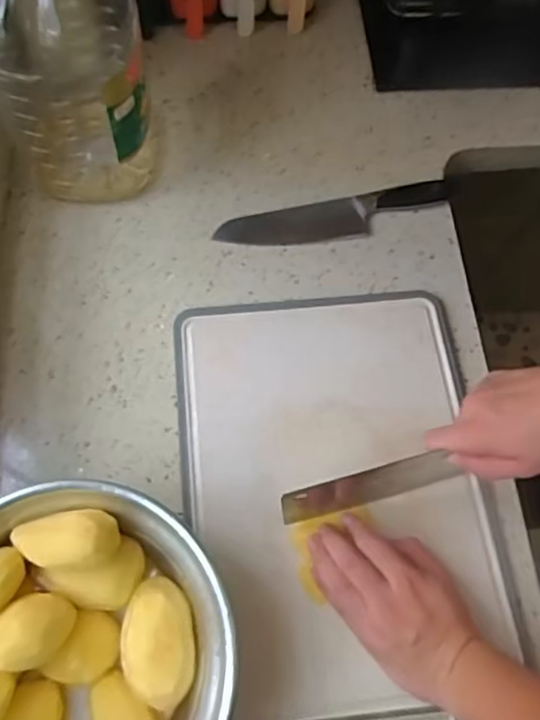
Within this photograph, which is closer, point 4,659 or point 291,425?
point 4,659

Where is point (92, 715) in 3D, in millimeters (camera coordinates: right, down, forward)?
(-140, 275, 526)

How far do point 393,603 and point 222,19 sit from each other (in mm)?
732

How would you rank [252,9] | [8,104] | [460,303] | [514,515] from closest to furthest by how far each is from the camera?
[8,104], [514,515], [460,303], [252,9]

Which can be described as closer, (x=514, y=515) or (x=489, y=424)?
(x=489, y=424)

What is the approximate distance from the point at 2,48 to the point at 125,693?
541 millimetres

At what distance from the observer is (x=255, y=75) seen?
2.588 ft

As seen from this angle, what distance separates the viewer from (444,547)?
61.3 cm

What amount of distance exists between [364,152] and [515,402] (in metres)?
0.391

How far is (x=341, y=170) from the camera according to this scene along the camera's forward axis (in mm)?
756

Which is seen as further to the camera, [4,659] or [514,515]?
[514,515]

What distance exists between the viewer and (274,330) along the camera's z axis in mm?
665

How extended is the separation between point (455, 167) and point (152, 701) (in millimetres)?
670

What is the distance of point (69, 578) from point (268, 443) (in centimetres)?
21.0

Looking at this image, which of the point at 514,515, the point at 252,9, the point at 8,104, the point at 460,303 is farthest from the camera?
the point at 252,9

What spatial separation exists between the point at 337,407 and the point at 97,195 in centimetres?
36.2

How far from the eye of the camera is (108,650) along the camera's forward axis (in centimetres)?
53.7

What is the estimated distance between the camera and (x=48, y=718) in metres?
0.527

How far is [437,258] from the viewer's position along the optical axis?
0.721 meters

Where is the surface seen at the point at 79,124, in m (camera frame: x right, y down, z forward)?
(-0.187, -0.232, 0.595)

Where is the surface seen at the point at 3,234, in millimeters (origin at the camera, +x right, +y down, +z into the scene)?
(-304, -144, 700)

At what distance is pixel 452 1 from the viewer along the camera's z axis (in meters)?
0.843

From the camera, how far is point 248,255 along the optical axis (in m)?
0.710
